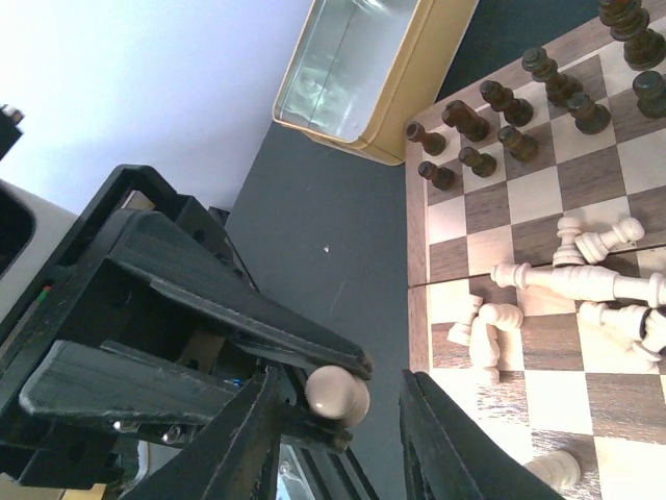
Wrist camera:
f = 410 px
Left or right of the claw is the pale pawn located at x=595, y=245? Right
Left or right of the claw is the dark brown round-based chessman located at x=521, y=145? Right
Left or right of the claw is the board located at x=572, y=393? Right
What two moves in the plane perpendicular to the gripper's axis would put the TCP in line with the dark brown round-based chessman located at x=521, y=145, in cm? Right: 10.9 cm / up: 2.3 cm
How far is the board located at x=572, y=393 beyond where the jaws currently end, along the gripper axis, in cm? 8.5 cm
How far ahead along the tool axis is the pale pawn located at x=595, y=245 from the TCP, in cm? 11.1 cm
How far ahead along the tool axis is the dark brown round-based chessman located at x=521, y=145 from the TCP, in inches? 6.9 in
